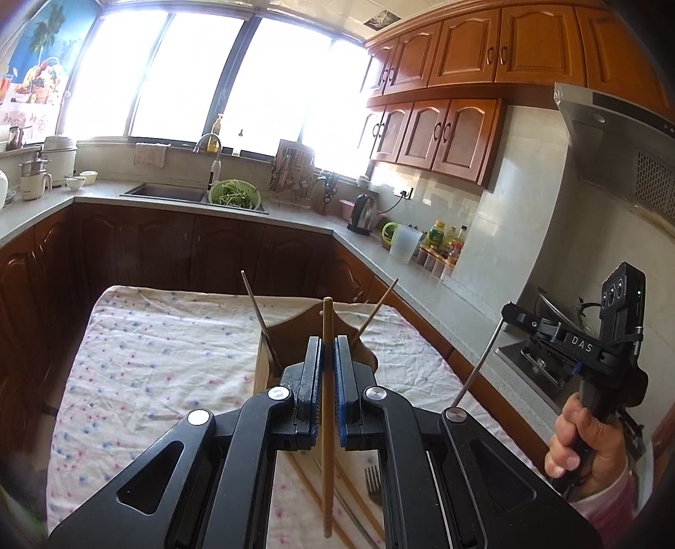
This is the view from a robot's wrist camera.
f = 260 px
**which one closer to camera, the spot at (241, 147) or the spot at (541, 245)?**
the spot at (541, 245)

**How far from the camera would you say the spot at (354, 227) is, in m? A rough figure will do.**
1.5 meters

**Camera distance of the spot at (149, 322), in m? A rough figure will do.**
0.4 meters

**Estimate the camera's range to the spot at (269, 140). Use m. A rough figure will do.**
1.7 meters

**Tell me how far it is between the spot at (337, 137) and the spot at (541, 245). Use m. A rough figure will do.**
1.7 meters

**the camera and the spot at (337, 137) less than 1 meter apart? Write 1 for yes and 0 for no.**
0

